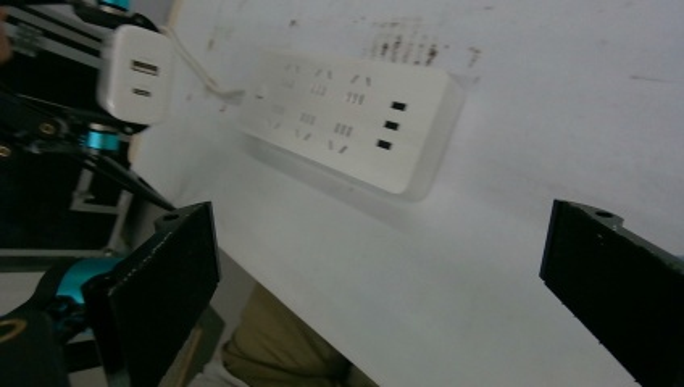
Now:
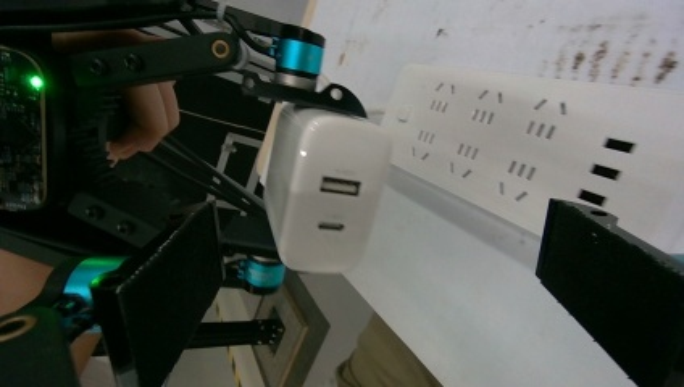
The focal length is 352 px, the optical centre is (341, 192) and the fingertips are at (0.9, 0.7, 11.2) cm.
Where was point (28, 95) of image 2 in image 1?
out of view
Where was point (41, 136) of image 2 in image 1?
out of view
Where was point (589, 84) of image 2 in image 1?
[384, 63]
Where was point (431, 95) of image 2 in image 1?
[282, 75]
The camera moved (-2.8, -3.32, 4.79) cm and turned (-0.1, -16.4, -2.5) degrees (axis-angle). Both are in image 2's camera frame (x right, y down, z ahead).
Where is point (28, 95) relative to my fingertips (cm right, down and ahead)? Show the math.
In image 1: out of view, so can't triangulate
Estimated depth ≈ 8.3 cm
Right of the camera = (x − centre x) × depth / focal length = (28 − 341) × 8.3 / 352 = -7.4 cm
Down from the camera = (y − centre y) × depth / focal length = (95 − 192) × 8.3 / 352 = -2.3 cm
Offset = (right, down, depth) − fingertips = (-7.4, -2.3, 8.3) − (0.9, 0.7, 11.2) = (-8.3, -3.0, -2.9) cm
Between the fingers? no
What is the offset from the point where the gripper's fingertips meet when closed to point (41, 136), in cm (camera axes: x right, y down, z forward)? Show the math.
In image 1: out of view, so can't triangulate
Estimated depth ≈ 8.6 cm
Right of the camera = (x − centre x) × depth / focal length = (41 − 341) × 8.6 / 352 = -7.3 cm
Down from the camera = (y − centre y) × depth / focal length = (136 − 192) × 8.6 / 352 = -1.4 cm
Offset = (right, down, depth) − fingertips = (-7.3, -1.4, 8.6) − (0.9, 0.7, 11.2) = (-8.2, -2.1, -2.6) cm
Between the fingers? no
